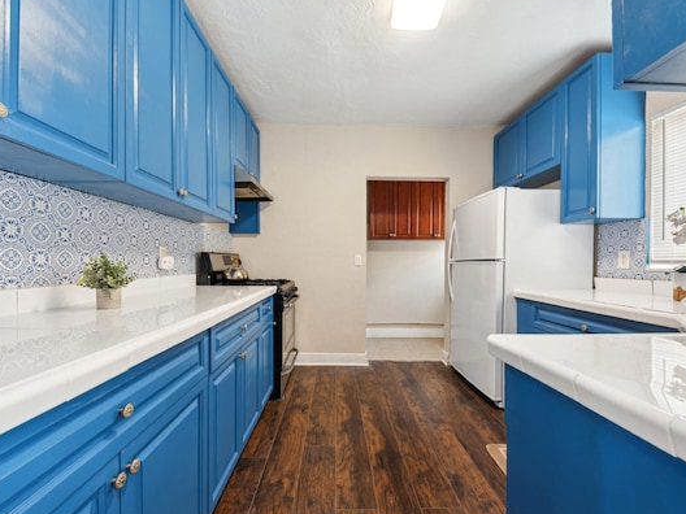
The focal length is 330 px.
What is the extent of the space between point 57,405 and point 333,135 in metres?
3.20

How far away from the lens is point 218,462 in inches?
53.5

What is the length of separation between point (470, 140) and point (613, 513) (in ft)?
11.2

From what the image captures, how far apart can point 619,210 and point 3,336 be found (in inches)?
116

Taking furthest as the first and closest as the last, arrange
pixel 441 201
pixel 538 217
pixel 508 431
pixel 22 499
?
1. pixel 441 201
2. pixel 538 217
3. pixel 508 431
4. pixel 22 499

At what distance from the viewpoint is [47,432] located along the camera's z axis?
55 centimetres

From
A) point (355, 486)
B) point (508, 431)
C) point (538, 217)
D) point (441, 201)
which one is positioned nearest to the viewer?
point (508, 431)

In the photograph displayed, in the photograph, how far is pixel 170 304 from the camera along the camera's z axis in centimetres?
144

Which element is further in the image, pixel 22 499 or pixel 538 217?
pixel 538 217

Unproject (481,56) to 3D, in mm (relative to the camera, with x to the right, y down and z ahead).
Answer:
(934, -1351, 2253)

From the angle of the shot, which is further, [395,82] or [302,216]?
[302,216]

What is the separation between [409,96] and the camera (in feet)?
9.15

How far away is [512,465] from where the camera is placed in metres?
0.77

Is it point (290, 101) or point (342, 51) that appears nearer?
point (342, 51)

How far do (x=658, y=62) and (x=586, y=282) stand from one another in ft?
6.87

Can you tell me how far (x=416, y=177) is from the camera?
3.38 m

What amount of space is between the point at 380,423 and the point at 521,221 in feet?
5.71

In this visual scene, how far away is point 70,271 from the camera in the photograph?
134cm

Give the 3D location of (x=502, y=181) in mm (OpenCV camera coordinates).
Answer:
(1544, -732, 3211)

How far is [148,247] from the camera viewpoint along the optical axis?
1916mm

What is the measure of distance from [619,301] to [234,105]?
2749 millimetres

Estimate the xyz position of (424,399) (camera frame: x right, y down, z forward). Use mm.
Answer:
(633, 1110, 2545)

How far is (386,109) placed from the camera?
302 centimetres
